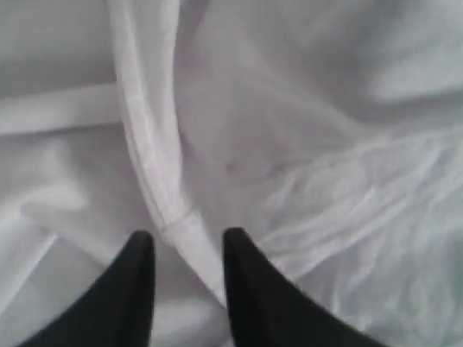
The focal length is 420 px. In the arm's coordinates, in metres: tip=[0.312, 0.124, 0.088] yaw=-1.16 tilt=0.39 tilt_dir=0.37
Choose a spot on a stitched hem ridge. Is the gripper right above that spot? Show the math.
Stitched hem ridge: pixel (144, 148)
Where the gripper would land: (182, 214)
Offset right in the image ≈ -0.019 m
Offset up in the image ≈ 0.033 m
Image right, in the arm's axes = (cos(yaw), sin(yaw)) = (cos(-1.16), sin(-1.16)) = (0.399, -0.917)
Image up, in the arm's axes = (-sin(yaw), cos(yaw)) = (0.917, 0.399)
Move = offset right · image right + offset up · image up = -0.019 · (0.399, -0.917) + 0.033 · (0.917, 0.399) = (0.023, 0.031) m
Target = tip + move = (0.312, 0.124) + (0.023, 0.031) = (0.335, 0.155) m
Length of the move = √(0.023² + 0.031²) = 0.039 m
Lined up (within 0.02 m)? 0.039 ≥ 0.02, so no
